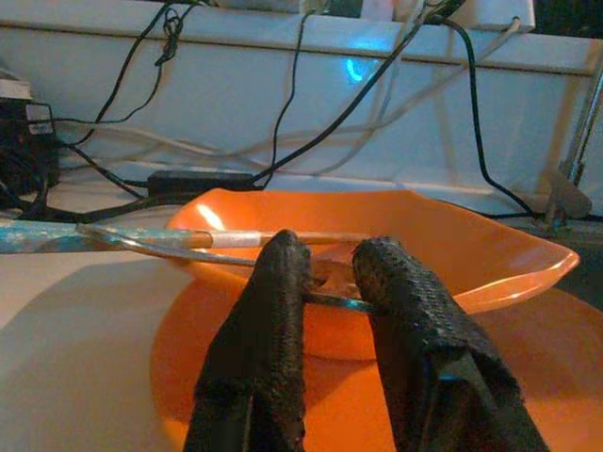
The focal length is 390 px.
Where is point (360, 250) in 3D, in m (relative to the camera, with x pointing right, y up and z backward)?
(0.015, -0.006, -0.102)

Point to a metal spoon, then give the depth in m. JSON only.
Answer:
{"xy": [159, 248], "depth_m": 0.128}

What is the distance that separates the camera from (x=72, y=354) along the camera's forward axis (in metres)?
0.188

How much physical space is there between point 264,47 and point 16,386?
0.427 m

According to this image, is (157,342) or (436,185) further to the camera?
(436,185)

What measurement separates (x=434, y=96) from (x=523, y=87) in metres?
0.112

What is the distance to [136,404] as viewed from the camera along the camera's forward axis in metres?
0.159

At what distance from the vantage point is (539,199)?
0.519 meters

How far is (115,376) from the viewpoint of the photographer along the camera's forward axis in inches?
6.89

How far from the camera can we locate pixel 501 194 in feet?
1.720

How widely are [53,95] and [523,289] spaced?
1.922ft

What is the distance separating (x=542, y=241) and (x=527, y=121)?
0.378 m

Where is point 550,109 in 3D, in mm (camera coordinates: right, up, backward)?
(318, 156, -490)

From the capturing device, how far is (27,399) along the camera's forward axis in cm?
16.0

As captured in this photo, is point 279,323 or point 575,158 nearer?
point 279,323

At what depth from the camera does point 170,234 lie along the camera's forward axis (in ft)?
0.477

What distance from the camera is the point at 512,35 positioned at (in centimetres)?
44.3

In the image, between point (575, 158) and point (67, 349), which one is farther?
point (575, 158)
